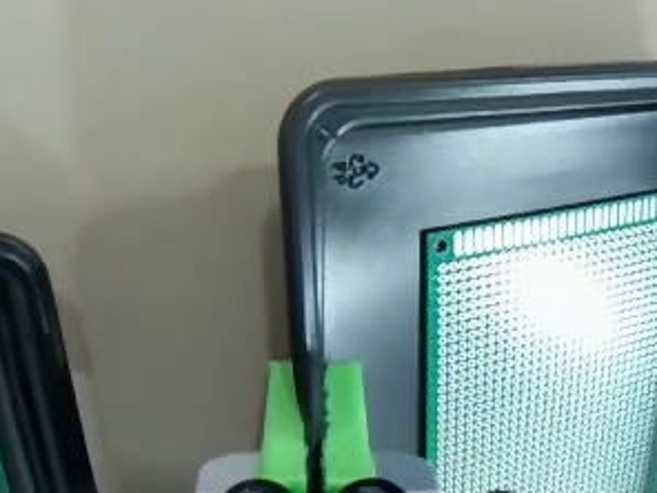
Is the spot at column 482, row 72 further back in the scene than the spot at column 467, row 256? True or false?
false

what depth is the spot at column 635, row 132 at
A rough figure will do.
approximately 6 inches

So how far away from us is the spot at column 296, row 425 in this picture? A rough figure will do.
approximately 5 inches

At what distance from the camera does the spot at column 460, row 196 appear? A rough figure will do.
approximately 6 inches

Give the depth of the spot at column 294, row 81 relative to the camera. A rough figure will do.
approximately 6 inches

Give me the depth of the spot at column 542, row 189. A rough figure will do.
approximately 6 inches

